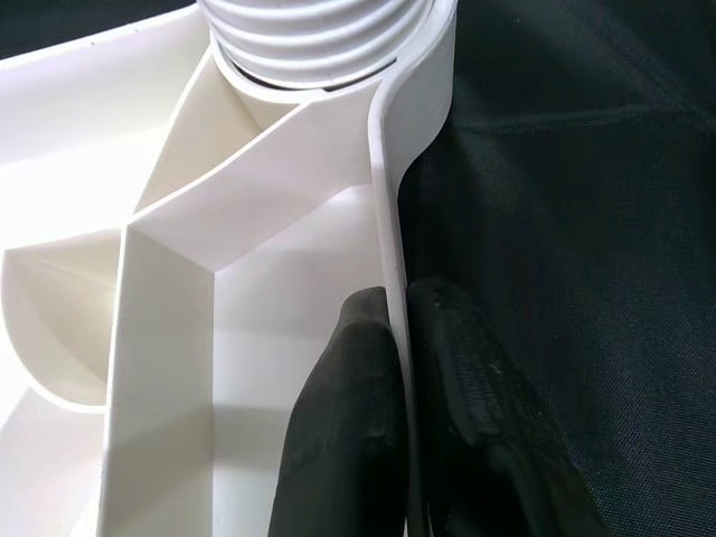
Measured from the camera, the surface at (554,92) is 133 mm away.
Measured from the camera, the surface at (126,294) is 115 mm away.
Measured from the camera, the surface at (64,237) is 136 mm away.
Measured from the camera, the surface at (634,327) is 108 mm away.
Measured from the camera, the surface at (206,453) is 126 mm away.
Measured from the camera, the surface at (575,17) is 140 mm away.
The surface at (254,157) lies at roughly 115 mm from the camera.
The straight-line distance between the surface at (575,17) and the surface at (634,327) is 97 mm.
